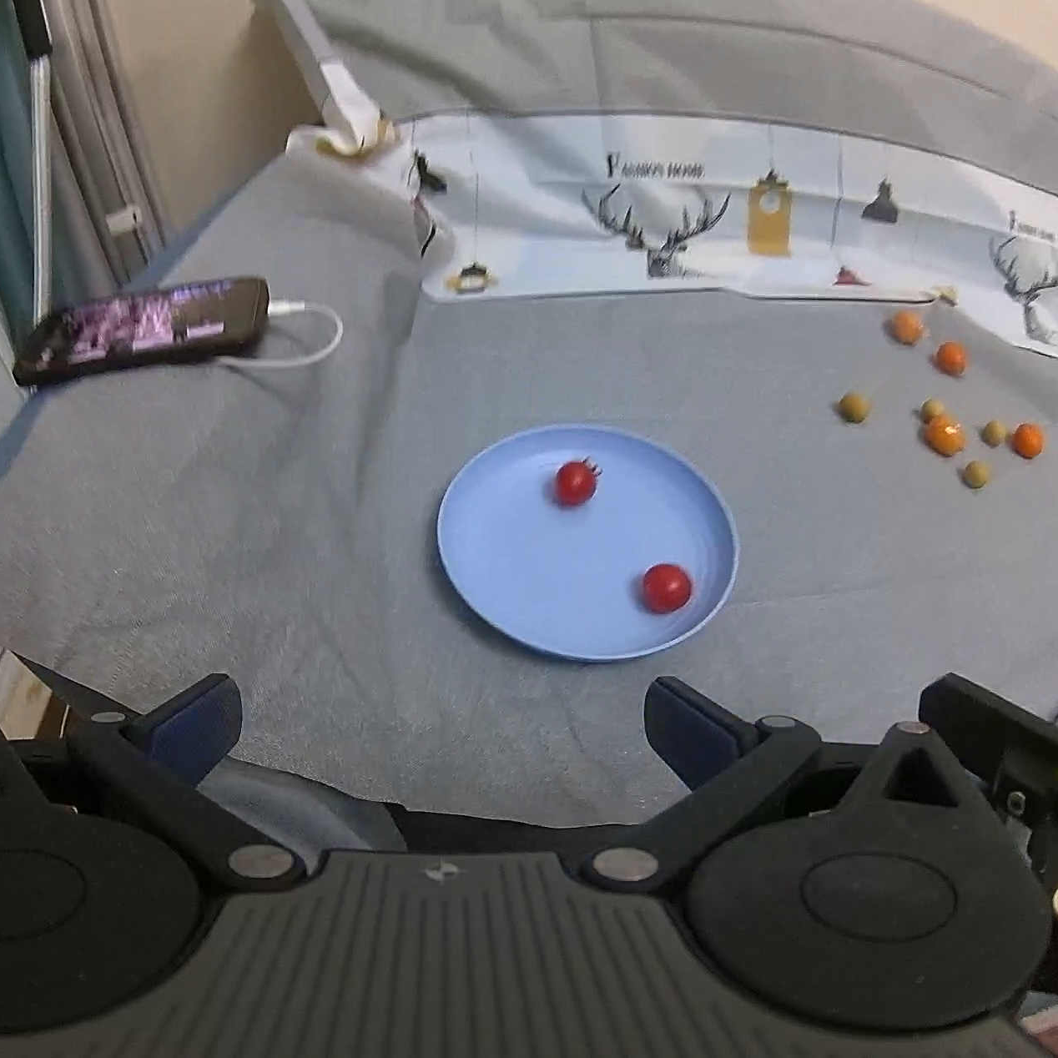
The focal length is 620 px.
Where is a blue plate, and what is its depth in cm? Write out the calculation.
Location: (550, 573)
Edges: (444, 495), (730, 591)
Span in the image = √((730 - 444)² + (591 - 495)²) = 302 px
Actual span ≈ 20.0 cm
Distance from the camera = focal length · actual span / span in the image = 620 · 20.0 / 302 = 41.1 cm
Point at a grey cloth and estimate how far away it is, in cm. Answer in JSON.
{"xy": [179, 525], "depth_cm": 27.0}
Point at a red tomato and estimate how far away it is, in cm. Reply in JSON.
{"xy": [666, 589], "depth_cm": 36.8}
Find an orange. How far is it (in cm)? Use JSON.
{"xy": [949, 359], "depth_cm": 51.3}
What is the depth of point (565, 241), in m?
0.702
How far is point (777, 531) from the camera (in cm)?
41.6
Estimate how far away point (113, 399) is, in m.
0.297
